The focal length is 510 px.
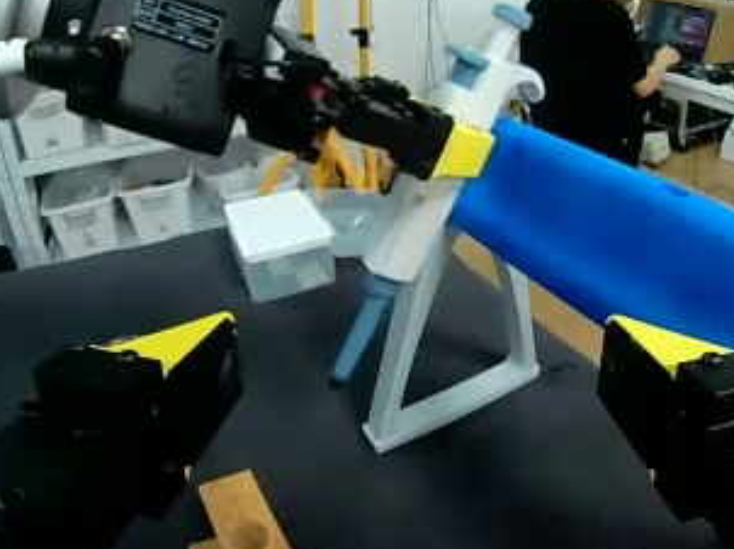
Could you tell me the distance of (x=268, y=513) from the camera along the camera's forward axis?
27.1cm

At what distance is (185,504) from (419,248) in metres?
0.277

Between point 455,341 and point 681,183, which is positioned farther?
point 681,183

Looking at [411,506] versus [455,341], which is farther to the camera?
[455,341]

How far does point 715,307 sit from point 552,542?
23.8cm

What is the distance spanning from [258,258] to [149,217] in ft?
5.013

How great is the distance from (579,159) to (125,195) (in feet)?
6.179

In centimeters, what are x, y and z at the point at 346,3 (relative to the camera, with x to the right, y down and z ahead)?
(-11.6, -122.6, 211.3)

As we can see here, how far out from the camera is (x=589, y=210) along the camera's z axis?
0.210 metres

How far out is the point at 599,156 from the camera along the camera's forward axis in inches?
8.25

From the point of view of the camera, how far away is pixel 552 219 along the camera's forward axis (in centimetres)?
23.0

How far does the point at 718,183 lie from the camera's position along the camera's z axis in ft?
7.567

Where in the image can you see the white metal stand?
[419, 353]

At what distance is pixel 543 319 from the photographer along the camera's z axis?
164.7 centimetres

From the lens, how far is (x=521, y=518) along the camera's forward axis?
1.106 ft

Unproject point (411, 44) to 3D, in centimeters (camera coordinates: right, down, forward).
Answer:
(21.7, -114.8, 238.7)

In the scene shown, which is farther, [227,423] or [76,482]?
[227,423]

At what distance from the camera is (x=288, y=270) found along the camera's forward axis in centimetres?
56.5
